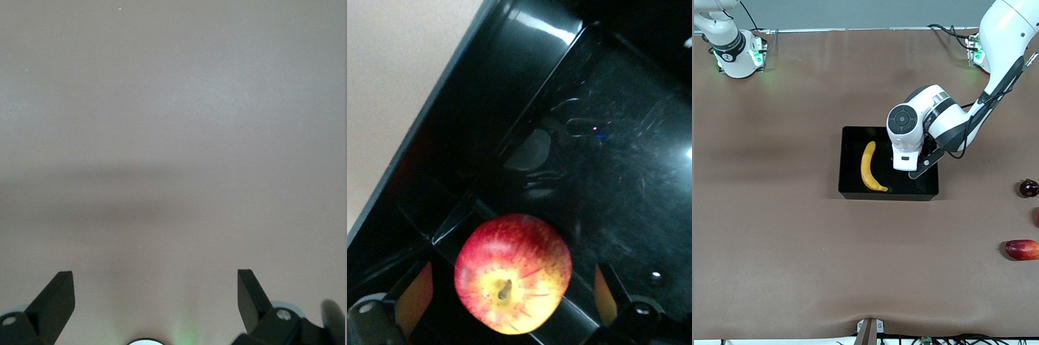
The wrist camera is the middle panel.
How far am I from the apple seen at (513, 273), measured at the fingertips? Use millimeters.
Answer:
about 14 millimeters
